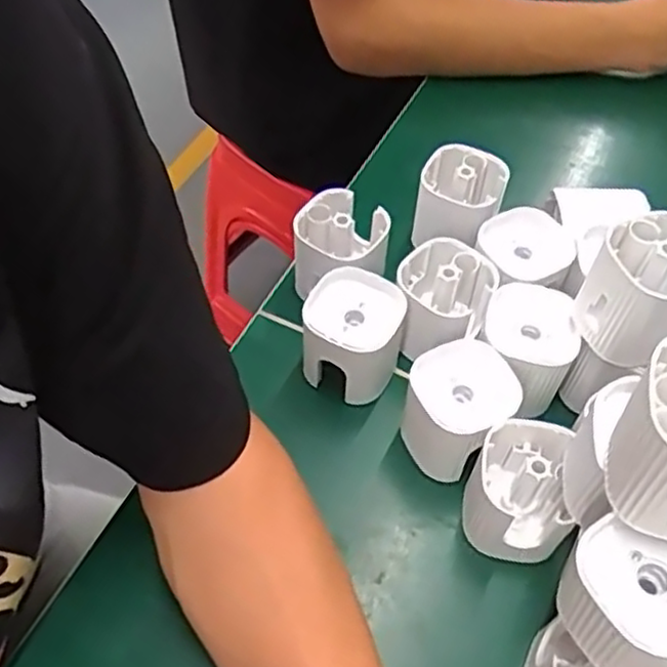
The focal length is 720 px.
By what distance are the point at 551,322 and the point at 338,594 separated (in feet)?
0.655

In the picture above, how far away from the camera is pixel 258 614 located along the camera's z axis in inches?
12.70

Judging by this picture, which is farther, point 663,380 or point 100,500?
point 100,500

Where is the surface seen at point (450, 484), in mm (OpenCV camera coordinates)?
(69, 89, 422)

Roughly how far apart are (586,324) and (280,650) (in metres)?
0.232

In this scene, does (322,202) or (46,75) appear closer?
(46,75)

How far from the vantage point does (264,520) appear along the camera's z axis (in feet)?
1.110

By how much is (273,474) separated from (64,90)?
200mm

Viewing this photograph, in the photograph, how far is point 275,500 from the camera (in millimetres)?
348

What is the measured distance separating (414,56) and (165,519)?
0.482 meters

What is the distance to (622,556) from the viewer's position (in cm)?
28.3

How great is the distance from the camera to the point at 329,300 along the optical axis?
1.391 feet

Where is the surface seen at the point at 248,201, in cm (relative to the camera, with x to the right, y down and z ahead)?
(-12.0, -18.7, 102.2)

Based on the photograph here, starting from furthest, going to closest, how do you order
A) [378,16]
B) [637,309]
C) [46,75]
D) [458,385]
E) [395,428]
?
[378,16] > [395,428] > [458,385] > [637,309] > [46,75]

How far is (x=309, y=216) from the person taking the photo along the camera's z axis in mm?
464

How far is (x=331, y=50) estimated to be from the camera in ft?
2.198

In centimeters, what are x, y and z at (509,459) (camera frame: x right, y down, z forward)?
(10.0, 7.1, 40.5)

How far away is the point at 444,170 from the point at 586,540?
0.290 metres

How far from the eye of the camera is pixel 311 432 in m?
0.459

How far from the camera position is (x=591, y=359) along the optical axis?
405mm

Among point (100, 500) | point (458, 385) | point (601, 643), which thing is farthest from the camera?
point (100, 500)

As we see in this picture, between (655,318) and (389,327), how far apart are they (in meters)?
0.146

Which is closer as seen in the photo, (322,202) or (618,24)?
(322,202)
